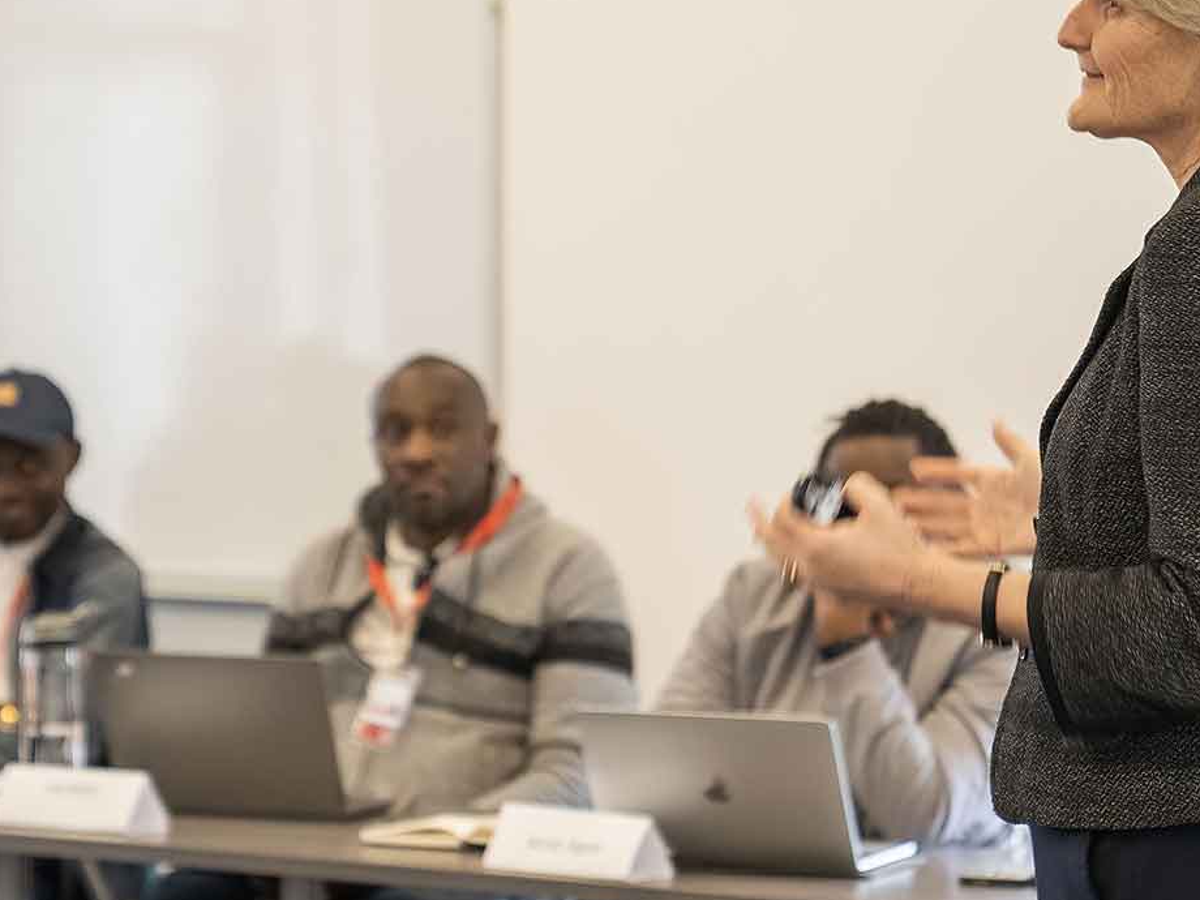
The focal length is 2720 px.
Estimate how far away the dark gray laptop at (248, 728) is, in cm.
341.4
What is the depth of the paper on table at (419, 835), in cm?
324.0
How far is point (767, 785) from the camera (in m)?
3.012
